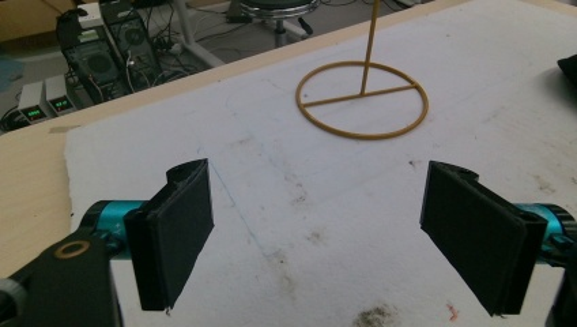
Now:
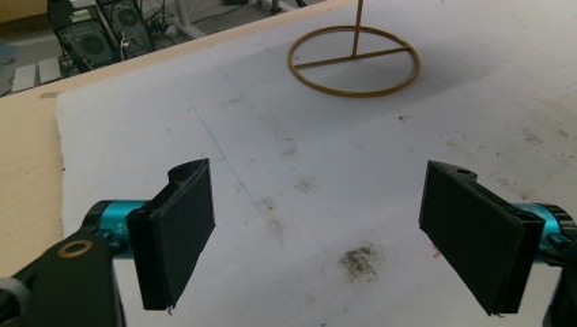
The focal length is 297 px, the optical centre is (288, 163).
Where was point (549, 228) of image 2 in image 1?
on the gripper
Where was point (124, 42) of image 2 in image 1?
[130, 61]
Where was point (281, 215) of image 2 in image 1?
[292, 270]
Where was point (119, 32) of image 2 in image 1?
[125, 50]
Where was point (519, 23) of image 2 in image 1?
[524, 61]
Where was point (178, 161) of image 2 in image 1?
hidden
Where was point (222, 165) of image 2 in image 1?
[232, 212]
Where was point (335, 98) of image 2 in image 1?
[344, 140]
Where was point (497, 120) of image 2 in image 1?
[508, 166]
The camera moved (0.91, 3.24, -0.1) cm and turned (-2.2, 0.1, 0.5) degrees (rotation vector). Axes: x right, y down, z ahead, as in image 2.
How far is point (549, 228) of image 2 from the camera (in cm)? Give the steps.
In image 1: it moves with the camera, so can't triangulate
Depth ≈ 7.0 cm
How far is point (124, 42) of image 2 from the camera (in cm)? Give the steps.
In image 1: (130, 61)
Lens distortion: small
Corrected for the turn = (130, 61) rotated by (2.2, -0.1, -0.5) degrees = (126, 49)
Parallax in y = 49 − 42 = 7 px, too small to triangulate
Depth ≈ 136.6 cm
